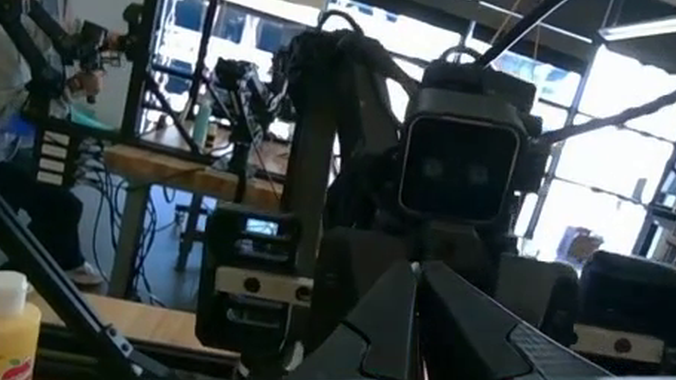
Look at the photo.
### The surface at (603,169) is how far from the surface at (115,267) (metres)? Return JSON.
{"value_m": 4.42}

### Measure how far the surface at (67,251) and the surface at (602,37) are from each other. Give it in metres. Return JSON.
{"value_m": 4.72}

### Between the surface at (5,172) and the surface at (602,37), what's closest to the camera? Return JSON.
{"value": "surface at (5,172)"}

